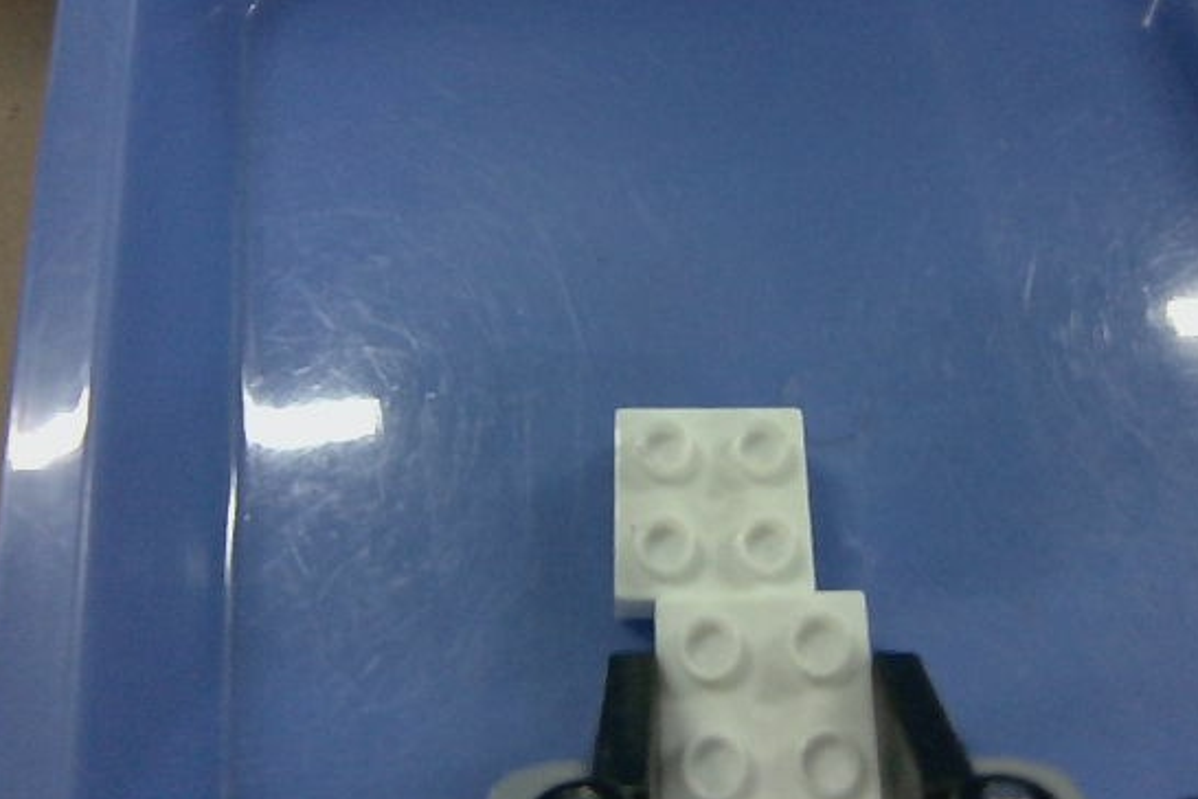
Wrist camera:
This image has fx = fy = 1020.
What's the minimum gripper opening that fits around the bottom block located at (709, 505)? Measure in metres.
Roughly 0.03 metres
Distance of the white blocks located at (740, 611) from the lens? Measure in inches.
Roughly 6 inches
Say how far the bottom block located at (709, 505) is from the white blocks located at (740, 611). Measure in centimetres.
Roughly 2 centimetres
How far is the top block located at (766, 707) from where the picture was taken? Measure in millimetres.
Roughly 147 millimetres
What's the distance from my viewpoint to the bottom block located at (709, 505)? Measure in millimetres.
Roughly 165 millimetres
